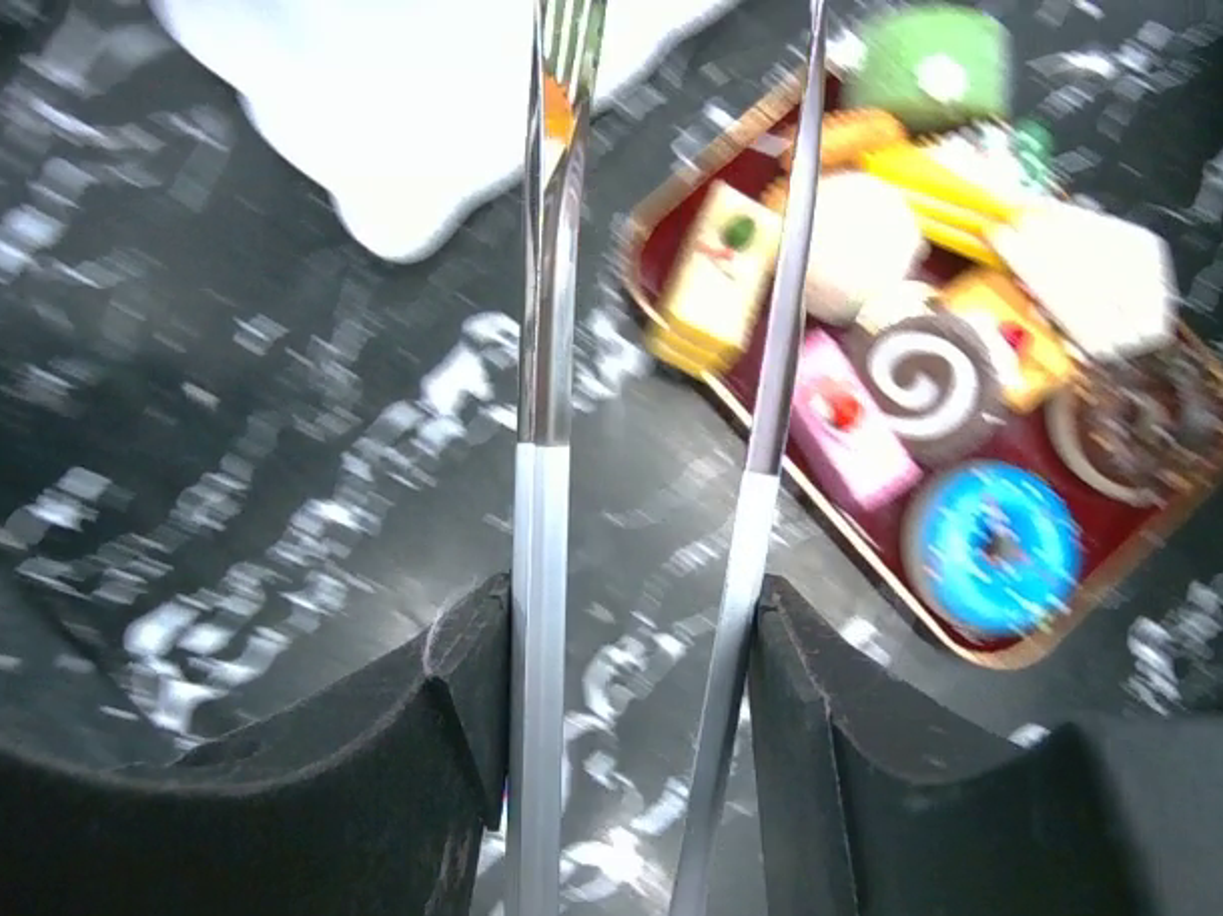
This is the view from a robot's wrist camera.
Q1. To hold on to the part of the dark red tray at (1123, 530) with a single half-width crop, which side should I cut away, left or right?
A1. Left

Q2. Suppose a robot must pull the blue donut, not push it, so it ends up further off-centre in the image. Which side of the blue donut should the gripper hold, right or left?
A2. Right

